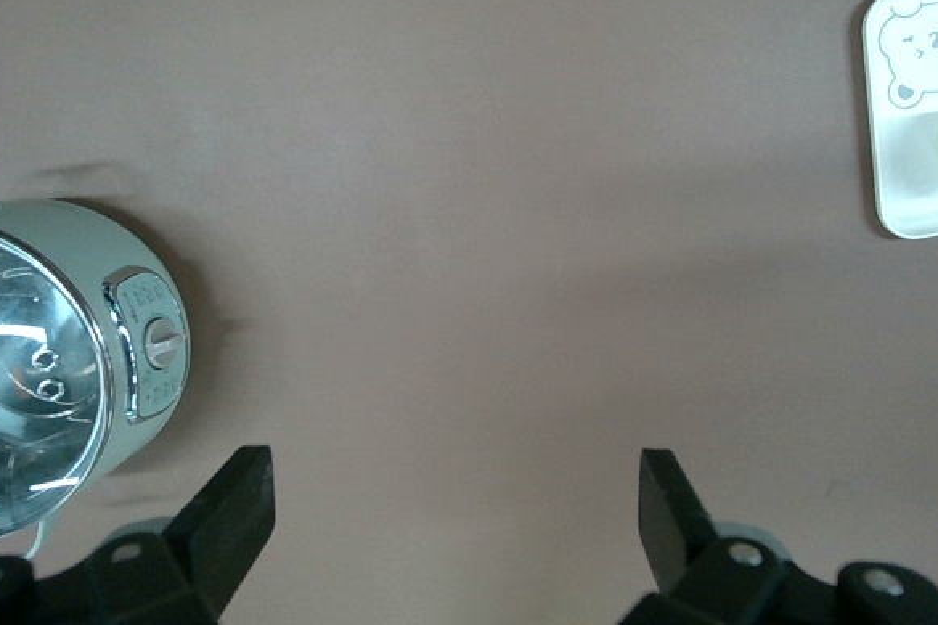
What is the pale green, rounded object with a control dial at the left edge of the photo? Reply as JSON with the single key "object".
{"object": "electric cooker"}
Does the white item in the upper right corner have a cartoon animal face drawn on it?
Yes, it does.
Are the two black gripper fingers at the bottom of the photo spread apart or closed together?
The gripper fingers are spread apart.
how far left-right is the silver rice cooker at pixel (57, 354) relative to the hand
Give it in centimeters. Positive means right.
-32.0
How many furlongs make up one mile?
One mile is made up of 8 furlongs.
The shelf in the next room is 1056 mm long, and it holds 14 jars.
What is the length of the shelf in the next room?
The shelf in the next room is 1056 mm long.
